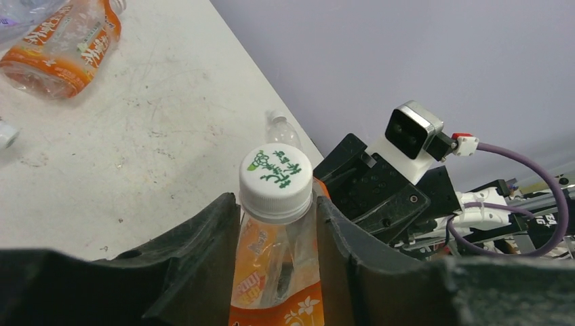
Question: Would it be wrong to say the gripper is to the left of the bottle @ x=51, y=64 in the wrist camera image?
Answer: yes

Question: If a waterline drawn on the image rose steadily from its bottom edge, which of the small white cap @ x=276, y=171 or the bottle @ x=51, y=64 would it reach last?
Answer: the bottle

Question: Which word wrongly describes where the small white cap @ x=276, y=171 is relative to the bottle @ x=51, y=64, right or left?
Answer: left

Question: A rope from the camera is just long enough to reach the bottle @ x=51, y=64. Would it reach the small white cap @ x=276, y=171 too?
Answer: yes

